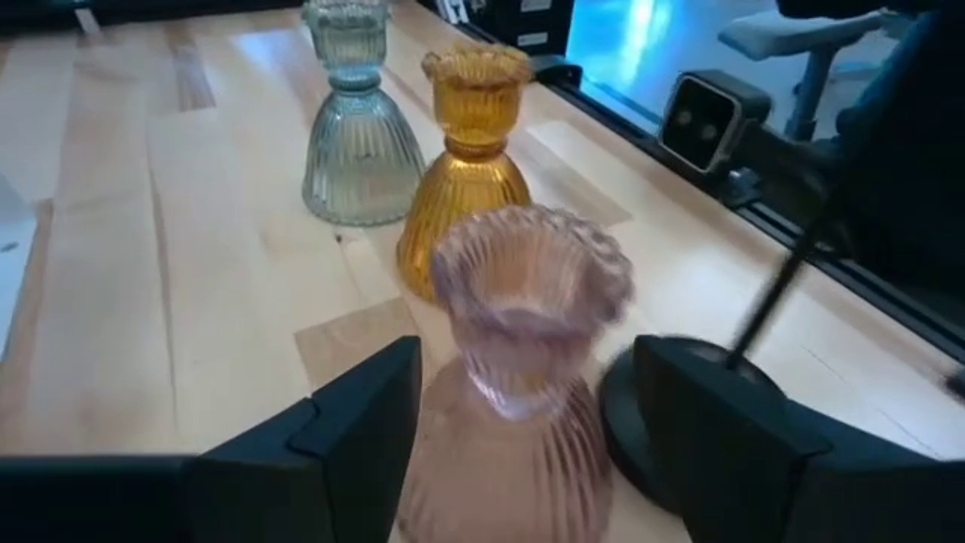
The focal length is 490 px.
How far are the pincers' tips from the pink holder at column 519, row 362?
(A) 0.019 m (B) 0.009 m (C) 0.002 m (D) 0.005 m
A
